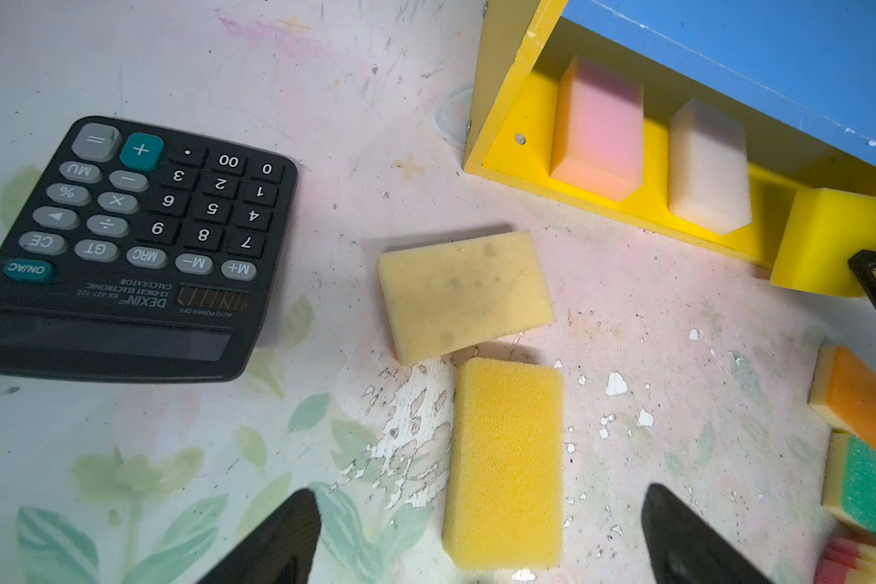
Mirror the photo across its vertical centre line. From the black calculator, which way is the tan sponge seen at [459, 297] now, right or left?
left
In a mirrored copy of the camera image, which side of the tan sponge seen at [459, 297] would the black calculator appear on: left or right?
right
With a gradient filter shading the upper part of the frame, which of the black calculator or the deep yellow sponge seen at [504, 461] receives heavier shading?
the black calculator
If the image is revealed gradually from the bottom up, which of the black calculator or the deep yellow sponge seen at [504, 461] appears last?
the black calculator
